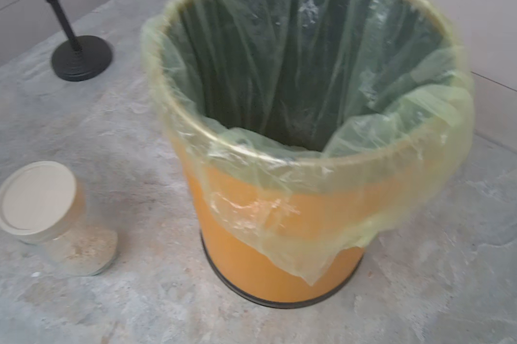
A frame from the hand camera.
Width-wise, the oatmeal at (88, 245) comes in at 76 millimetres.
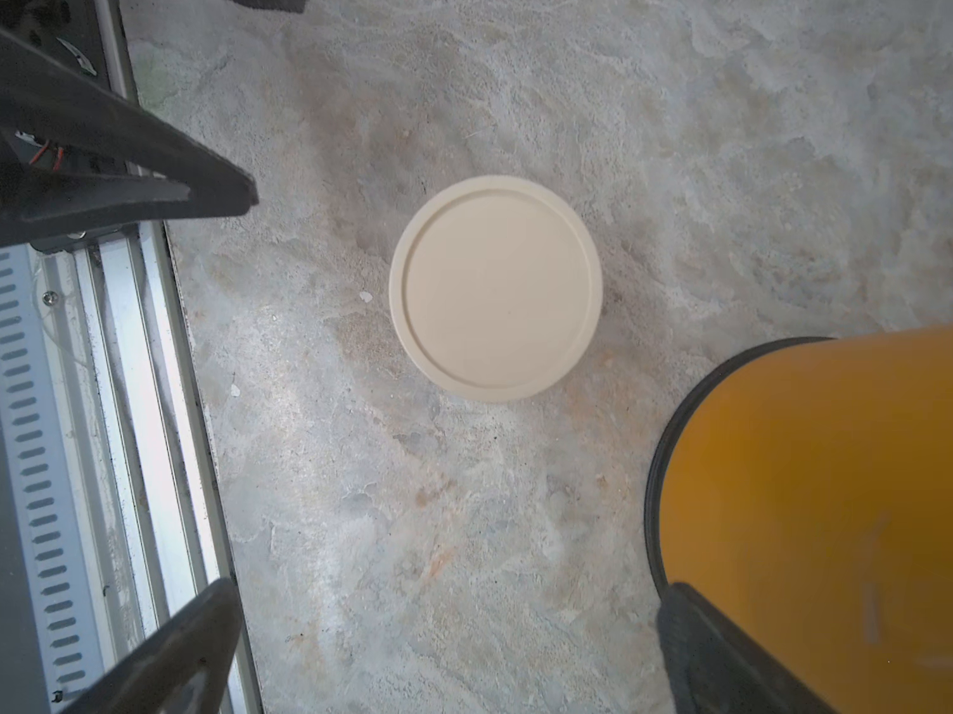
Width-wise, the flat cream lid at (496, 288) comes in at 81 millimetres.
